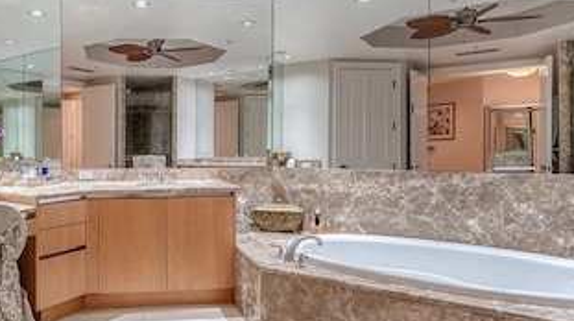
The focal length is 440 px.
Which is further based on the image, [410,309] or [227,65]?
[227,65]

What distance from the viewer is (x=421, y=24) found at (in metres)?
3.62

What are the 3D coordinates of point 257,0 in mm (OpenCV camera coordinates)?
(-289, -1423, 3895)

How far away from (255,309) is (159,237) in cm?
85

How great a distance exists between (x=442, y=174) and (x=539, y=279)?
83 centimetres

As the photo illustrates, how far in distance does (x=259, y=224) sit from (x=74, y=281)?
153 cm

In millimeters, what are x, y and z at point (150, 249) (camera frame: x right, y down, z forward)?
(-1022, 667, 3142)

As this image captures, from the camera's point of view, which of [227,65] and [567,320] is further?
[227,65]

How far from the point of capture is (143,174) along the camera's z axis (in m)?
3.66

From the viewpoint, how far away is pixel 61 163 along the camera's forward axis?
334 centimetres

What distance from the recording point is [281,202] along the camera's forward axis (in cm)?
391

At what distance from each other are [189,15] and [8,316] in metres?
2.74

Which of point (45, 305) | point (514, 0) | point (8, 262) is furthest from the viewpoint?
point (514, 0)

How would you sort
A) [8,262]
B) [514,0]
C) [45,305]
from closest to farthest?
[8,262], [45,305], [514,0]

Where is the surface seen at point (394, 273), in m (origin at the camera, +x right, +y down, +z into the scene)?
(0.52, 0.60, 2.65)

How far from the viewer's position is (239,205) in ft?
12.5

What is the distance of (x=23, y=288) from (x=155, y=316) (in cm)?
97

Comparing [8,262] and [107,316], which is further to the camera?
[107,316]

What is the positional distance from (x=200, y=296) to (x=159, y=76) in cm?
185

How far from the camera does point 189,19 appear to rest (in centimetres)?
373

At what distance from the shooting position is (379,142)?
3834 millimetres

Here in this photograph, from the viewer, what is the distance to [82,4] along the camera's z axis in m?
3.33

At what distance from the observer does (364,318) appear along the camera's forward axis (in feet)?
8.47
